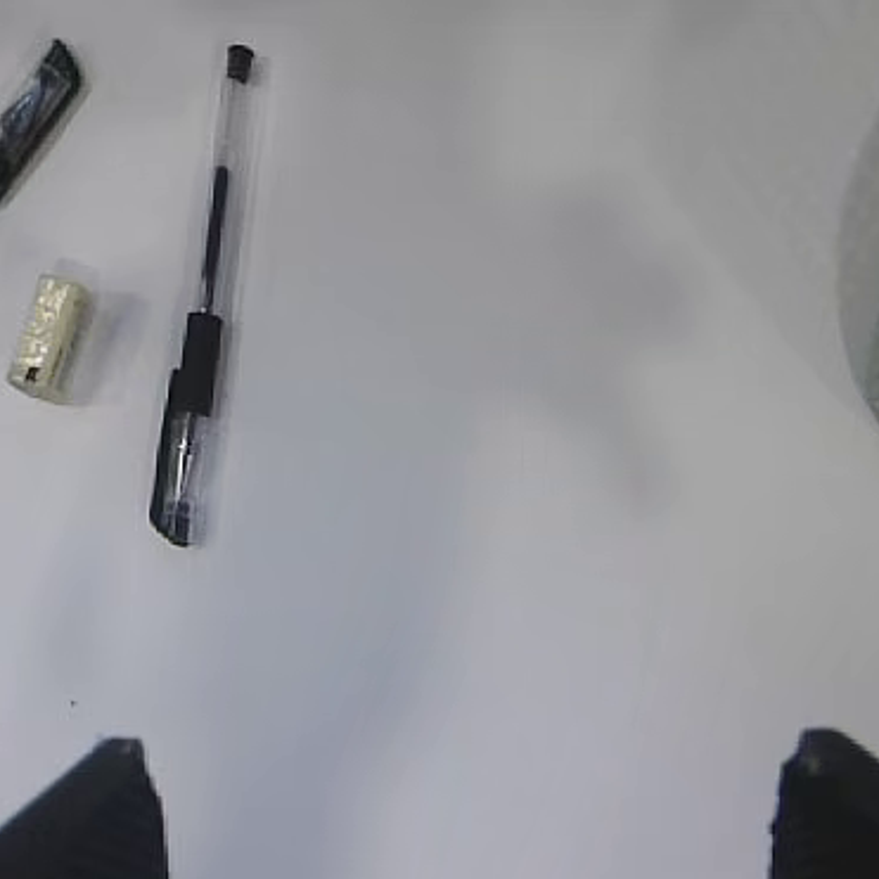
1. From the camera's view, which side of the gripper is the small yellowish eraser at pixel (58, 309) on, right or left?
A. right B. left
B. left
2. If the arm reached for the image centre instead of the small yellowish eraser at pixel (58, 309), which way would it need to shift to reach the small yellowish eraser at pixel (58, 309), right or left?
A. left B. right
A. left
